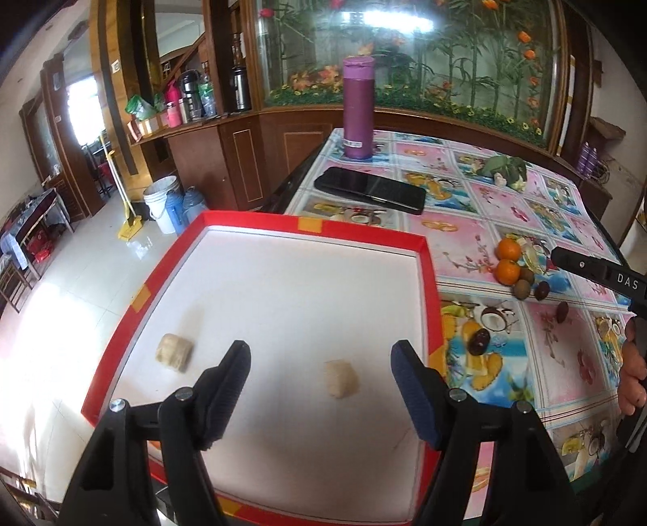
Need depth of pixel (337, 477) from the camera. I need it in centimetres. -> It's roughly 12.5 cm from the lens.
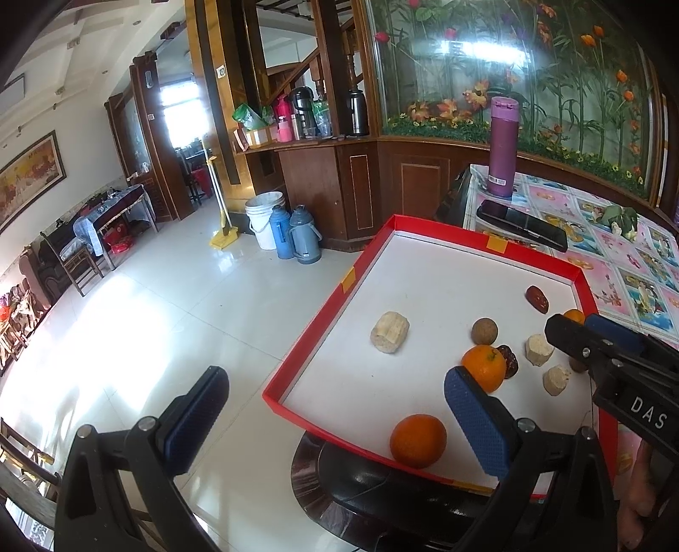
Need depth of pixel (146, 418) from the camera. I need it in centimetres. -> It's roughly 6.1 cm from the lens.
